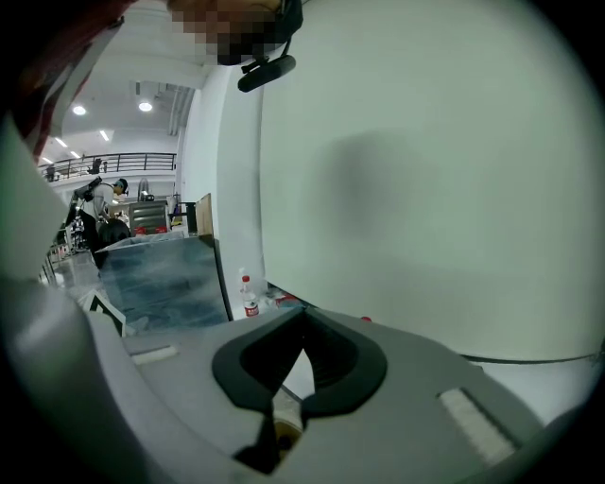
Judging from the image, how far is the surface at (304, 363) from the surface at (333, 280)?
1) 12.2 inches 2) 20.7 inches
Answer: 1)
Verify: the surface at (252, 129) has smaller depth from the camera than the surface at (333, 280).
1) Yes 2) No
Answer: 2)
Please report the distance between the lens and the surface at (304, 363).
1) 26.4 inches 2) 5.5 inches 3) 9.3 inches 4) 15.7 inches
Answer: 4)
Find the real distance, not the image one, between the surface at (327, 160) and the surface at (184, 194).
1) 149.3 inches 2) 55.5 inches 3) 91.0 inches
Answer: 3)
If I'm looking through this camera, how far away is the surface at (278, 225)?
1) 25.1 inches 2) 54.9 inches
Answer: 1)
